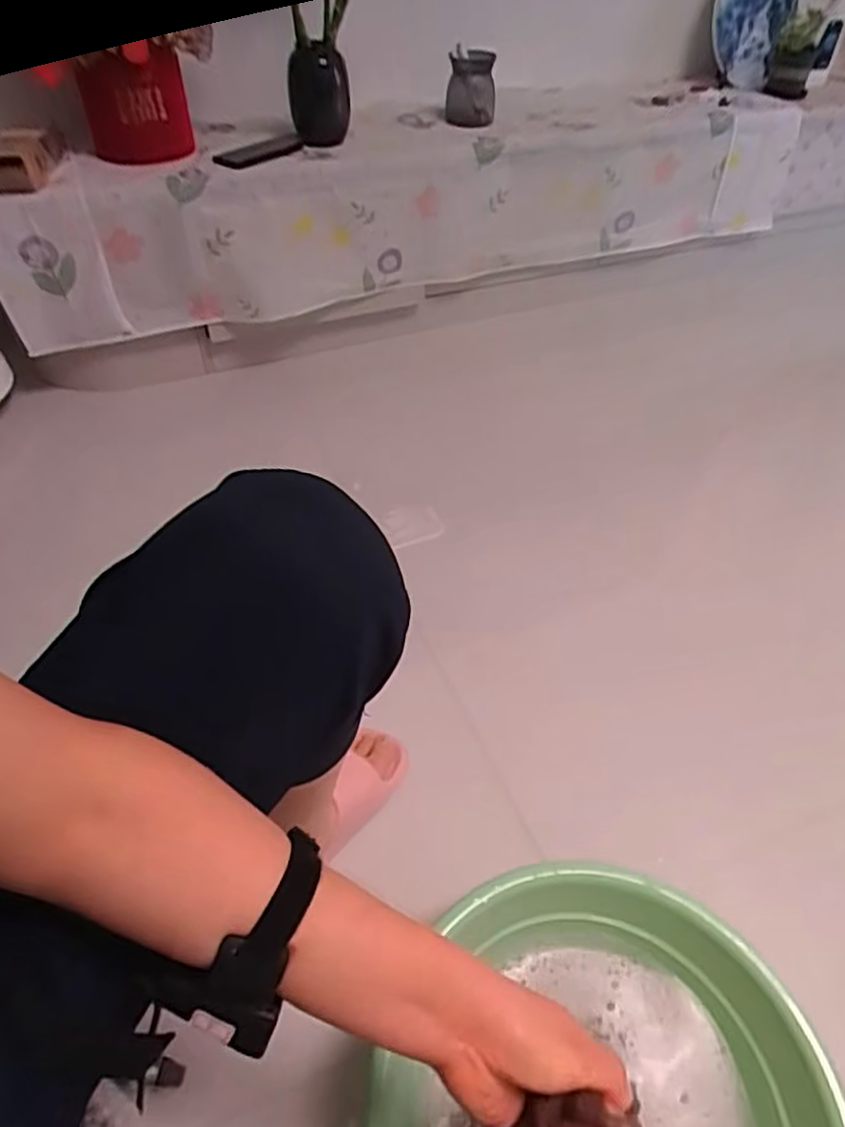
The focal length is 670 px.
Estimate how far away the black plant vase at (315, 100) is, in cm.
107.9
